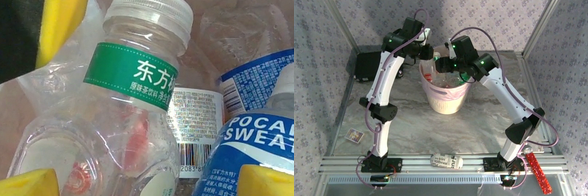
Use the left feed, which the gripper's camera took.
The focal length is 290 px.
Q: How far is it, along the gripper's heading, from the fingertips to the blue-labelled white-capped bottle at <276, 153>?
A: Approx. 1.0 centimetres
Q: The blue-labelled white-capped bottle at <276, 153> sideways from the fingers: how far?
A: Right: 4.6 centimetres
